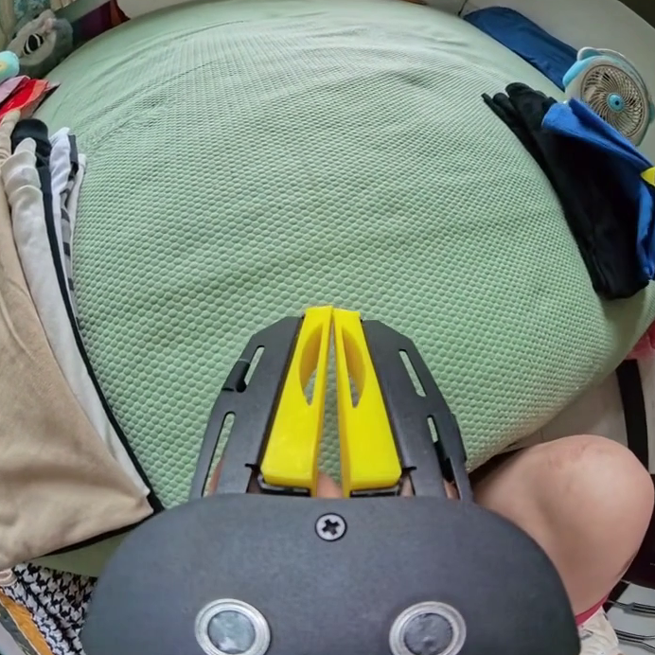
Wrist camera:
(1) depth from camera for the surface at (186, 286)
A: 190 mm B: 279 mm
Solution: A: 190 mm
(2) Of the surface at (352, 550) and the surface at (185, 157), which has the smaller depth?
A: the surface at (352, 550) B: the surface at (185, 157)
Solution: A: the surface at (352, 550)
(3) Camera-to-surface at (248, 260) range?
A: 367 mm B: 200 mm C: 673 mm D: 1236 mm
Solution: B: 200 mm
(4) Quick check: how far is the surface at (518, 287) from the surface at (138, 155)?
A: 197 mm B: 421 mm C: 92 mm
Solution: B: 421 mm
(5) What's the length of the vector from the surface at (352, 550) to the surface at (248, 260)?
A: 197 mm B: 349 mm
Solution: A: 197 mm
